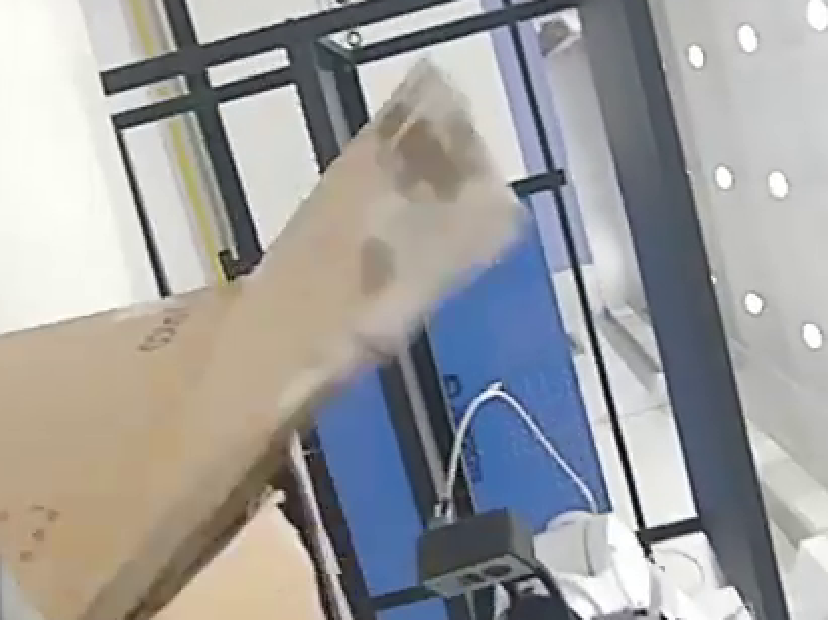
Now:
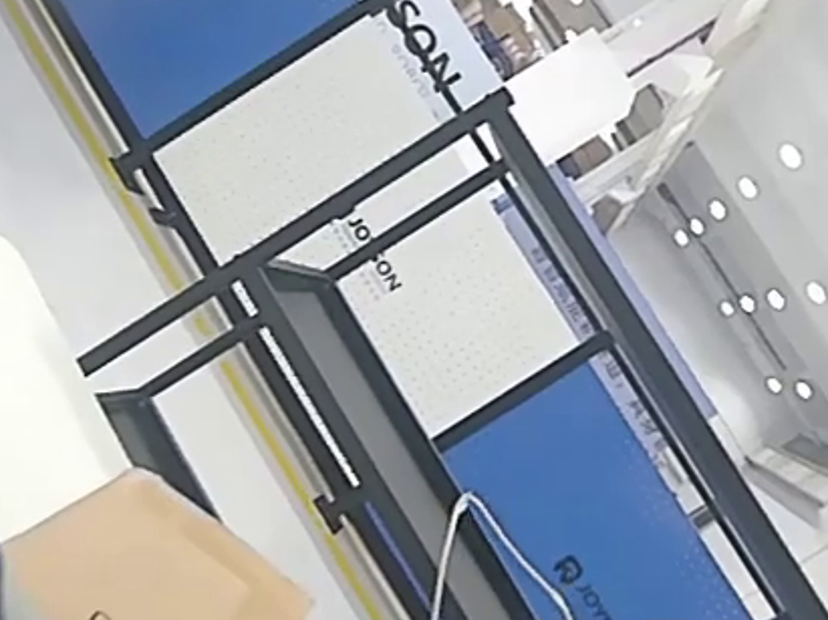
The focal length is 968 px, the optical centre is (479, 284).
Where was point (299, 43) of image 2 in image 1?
out of view
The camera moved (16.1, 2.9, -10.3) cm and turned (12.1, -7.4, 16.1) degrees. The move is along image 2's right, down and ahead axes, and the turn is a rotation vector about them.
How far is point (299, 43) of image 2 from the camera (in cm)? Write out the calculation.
In image 1: out of view, so can't triangulate
Depth by eye ≈ 335.8 cm
